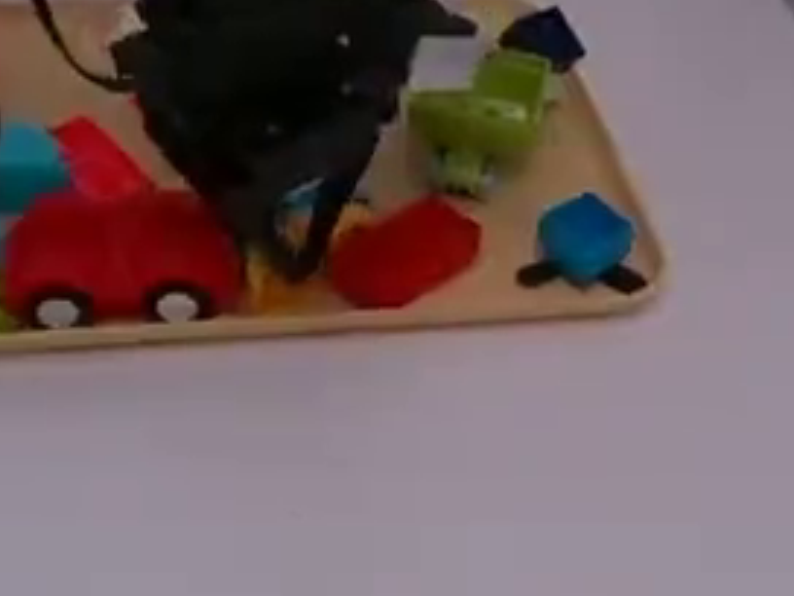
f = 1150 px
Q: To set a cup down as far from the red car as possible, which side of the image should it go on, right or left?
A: Right
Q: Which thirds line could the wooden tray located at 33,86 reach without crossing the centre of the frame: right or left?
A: Left
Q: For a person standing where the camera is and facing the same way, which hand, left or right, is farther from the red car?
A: Right
